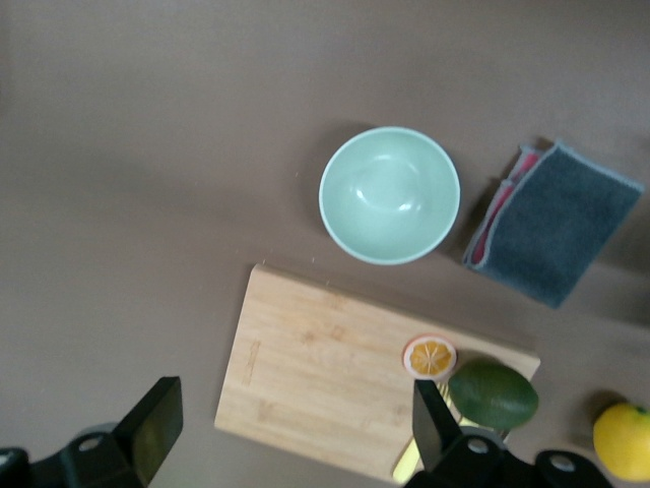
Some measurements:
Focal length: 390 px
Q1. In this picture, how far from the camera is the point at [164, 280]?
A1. 45.4 centimetres

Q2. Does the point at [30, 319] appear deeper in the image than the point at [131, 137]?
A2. yes

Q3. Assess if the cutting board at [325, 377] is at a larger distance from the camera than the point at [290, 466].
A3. no

